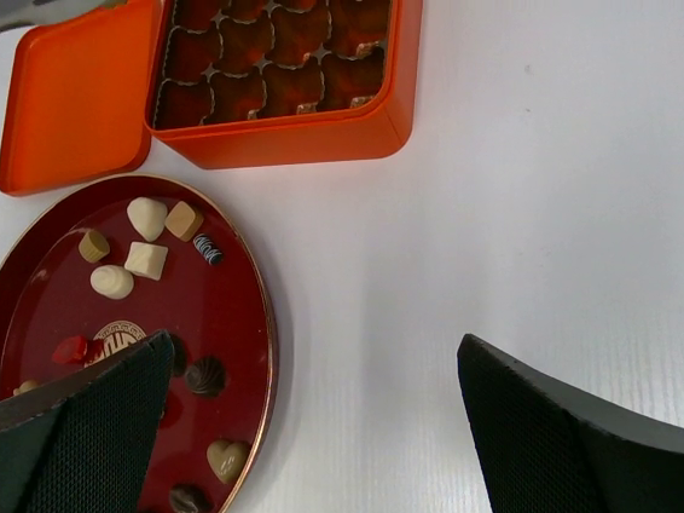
Relative to the camera, the chocolate at <206, 375> sits at a depth of 33 cm.
Weighing the orange box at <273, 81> against the red plate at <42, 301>, the one closer to the hand is the orange box.
Depth-wise, along the approach, the orange lid lies in front of the fingers by 33 cm.
